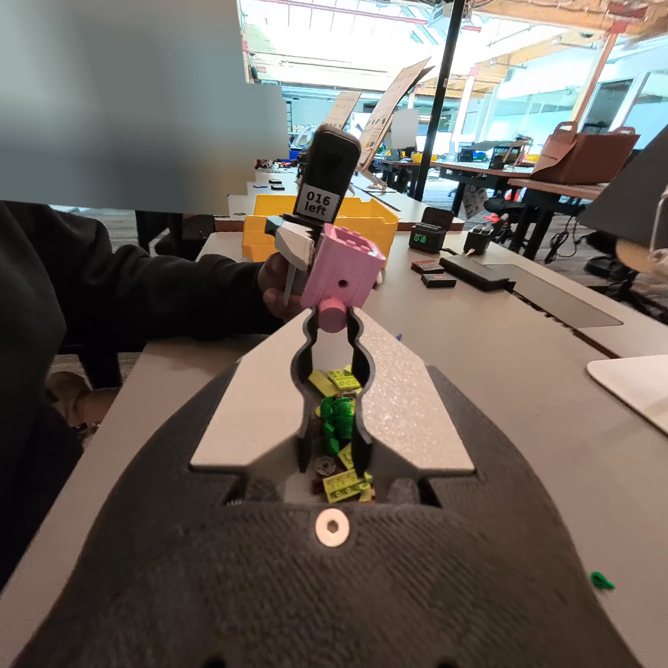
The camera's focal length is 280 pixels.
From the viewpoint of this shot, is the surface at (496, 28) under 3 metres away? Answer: No.
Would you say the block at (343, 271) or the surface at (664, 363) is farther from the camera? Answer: The surface at (664, 363).
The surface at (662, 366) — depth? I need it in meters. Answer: 0.35 metres.
